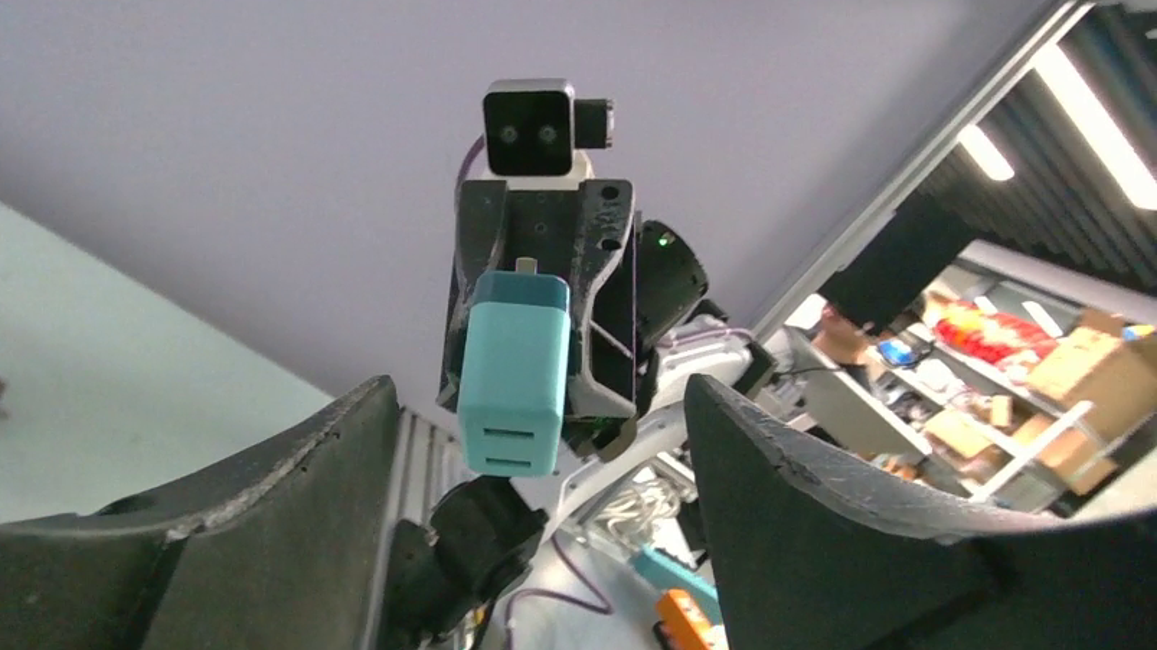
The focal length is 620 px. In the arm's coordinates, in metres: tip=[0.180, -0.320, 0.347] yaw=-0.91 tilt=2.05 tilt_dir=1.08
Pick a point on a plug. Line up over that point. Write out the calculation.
Plug: at (515, 371)
Where the gripper would land: (532, 397)
Offset right in the image: about -0.005 m
Offset up in the image: about 0.008 m
Image right, in the arm's axes = (cos(yaw), sin(yaw)) = (cos(-0.91), sin(-0.91)) = (0.614, -0.790)
Image up, in the arm's axes = (-sin(yaw), cos(yaw)) = (0.790, 0.614)
Move = offset right * image right + offset up * image up = -0.005 * (0.614, -0.790) + 0.008 * (0.790, 0.614) = (0.003, 0.009) m
New position = tip + move = (0.180, -0.320) + (0.003, 0.009) = (0.183, -0.311) m
Length of the move = sqrt(0.003^2 + 0.009^2) = 0.009 m
Lined up before the move (within 0.02 m)? 0.009 < 0.02, so yes
